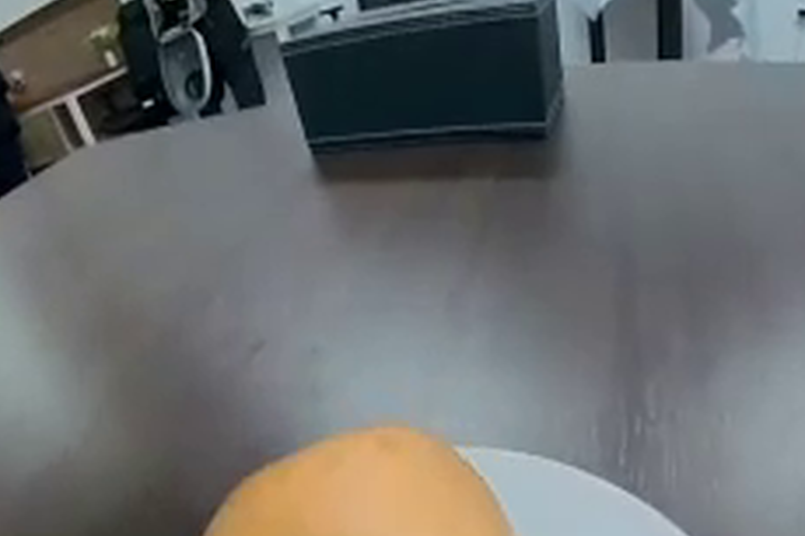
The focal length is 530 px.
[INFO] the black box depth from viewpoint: 369 mm
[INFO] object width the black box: 103 mm
